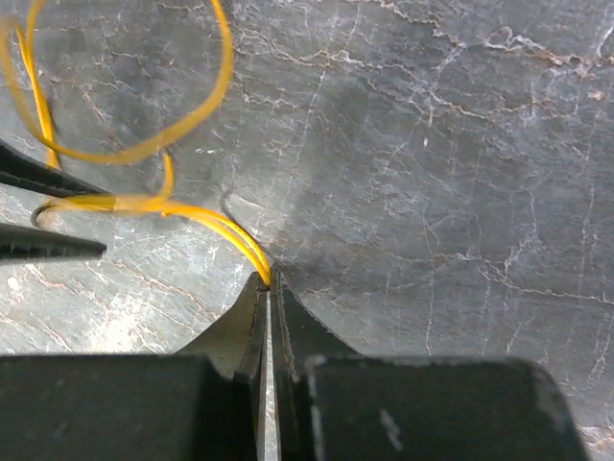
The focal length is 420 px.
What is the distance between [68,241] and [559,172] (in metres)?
0.151

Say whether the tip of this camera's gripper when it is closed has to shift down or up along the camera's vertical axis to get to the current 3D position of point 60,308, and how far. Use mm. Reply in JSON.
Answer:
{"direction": "down", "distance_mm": 19}

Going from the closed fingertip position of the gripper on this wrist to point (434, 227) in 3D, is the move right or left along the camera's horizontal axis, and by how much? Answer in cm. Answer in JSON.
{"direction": "right", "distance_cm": 5.4}

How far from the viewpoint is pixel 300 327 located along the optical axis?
3.65 inches

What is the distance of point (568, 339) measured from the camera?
134 millimetres

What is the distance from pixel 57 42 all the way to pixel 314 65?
10.3 centimetres

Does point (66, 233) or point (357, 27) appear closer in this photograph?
point (357, 27)

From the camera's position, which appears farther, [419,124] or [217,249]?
[217,249]

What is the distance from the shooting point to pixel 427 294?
0.141 metres

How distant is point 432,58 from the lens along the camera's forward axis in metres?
0.124

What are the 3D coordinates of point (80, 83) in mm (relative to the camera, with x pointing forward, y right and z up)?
(154, -88, 57)

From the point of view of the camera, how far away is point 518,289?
13.4cm

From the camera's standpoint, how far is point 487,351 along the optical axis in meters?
0.141

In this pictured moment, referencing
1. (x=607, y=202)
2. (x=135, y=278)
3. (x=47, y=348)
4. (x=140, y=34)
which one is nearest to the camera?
(x=607, y=202)

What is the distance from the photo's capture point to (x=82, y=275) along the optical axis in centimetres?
17.7

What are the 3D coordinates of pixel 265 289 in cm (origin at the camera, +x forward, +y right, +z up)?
(12.4, -1.3, -1.8)

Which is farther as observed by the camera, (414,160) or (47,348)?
(47,348)

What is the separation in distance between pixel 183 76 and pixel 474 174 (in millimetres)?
102

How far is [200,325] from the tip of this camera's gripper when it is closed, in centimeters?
4.1

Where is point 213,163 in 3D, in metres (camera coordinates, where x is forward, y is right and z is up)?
(0.149, -0.034, 0.024)

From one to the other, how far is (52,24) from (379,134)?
0.431 feet

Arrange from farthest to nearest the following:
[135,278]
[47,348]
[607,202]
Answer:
[47,348], [135,278], [607,202]

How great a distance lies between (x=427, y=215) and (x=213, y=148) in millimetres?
77

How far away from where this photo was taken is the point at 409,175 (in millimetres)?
133

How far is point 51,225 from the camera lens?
0.574 ft

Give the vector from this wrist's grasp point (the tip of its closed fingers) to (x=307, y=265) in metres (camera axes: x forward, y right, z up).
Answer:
(0.000, 0.014, 0.005)

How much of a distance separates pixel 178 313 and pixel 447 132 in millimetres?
122
